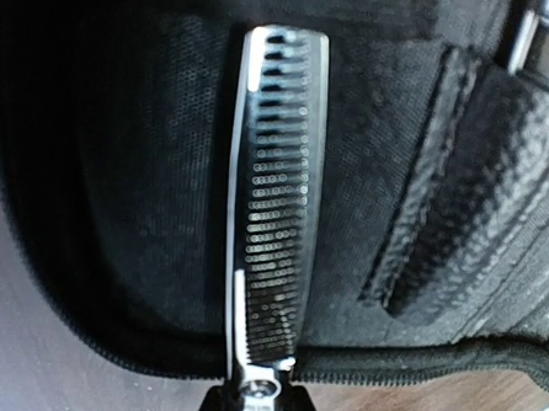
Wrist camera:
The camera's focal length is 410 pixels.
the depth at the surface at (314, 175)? around 0.061 metres
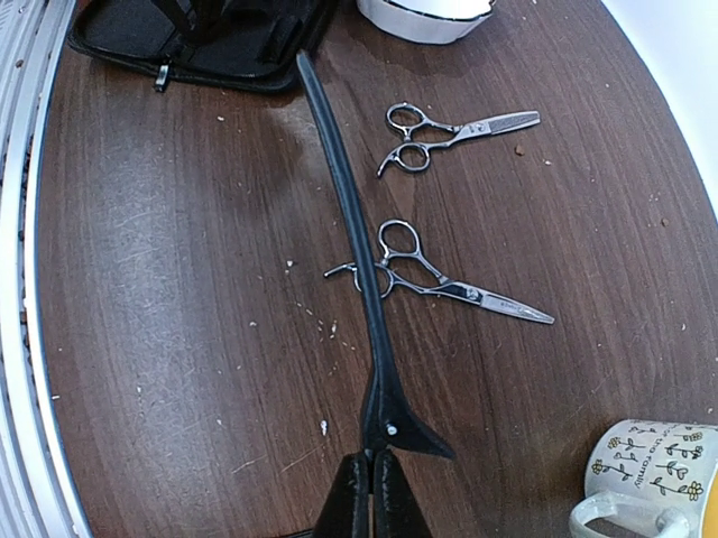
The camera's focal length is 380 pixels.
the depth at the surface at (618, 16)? around 0.405 metres
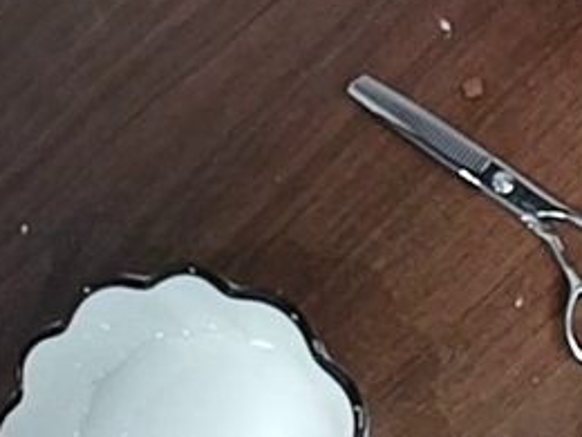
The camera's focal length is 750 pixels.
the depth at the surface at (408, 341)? around 0.271 metres
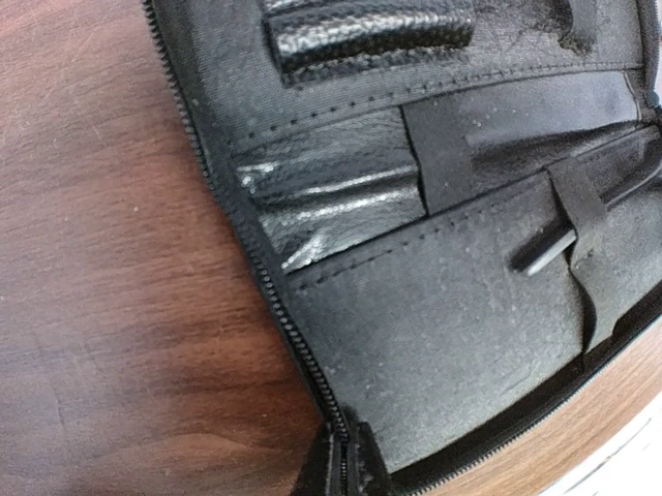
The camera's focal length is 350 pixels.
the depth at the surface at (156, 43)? around 0.068 metres
